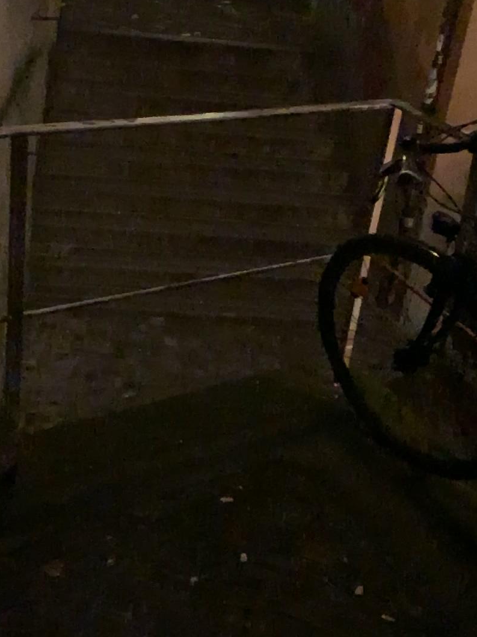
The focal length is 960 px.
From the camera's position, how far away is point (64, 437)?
2.58 metres

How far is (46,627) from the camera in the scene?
1956 mm

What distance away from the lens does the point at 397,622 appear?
212 cm

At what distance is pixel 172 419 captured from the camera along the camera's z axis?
2745mm

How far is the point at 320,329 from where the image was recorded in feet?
8.95

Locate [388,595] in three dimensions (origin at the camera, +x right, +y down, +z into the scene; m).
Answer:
(0.34, 0.63, 2.19)

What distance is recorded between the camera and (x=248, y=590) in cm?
214

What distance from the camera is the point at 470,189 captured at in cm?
232

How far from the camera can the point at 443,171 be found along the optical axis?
2408mm

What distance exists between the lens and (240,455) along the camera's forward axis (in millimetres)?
2618
